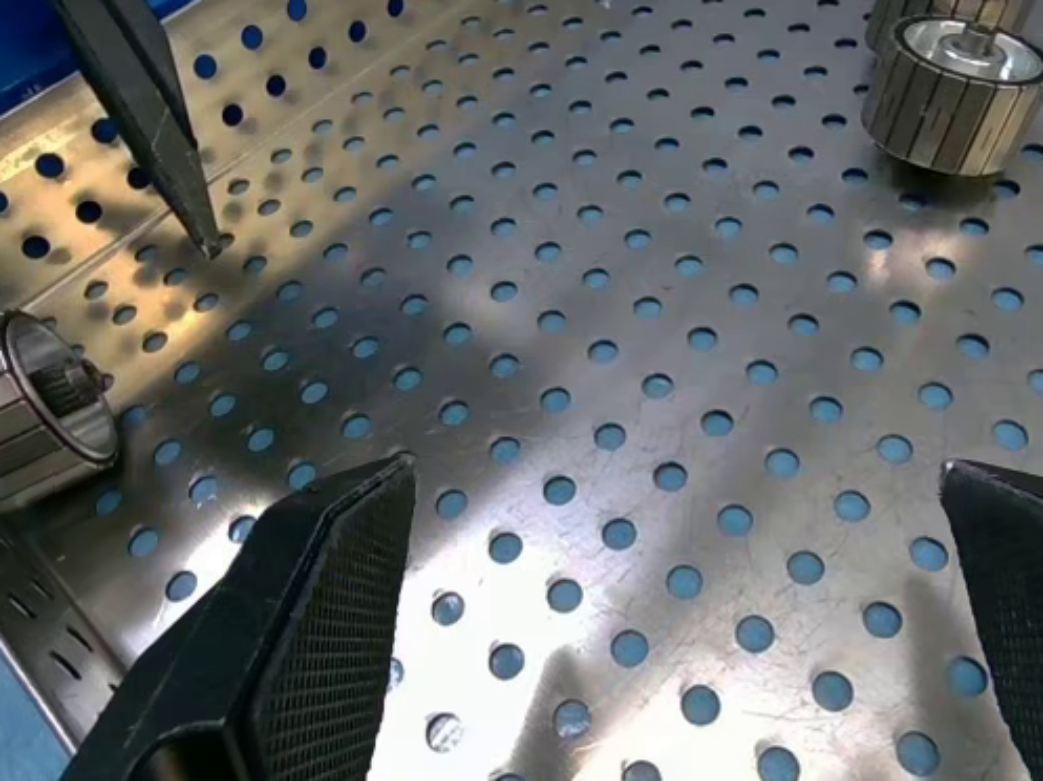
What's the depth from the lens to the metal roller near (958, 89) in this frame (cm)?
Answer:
Roughly 17 cm
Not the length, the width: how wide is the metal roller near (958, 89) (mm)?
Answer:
Roughly 33 mm
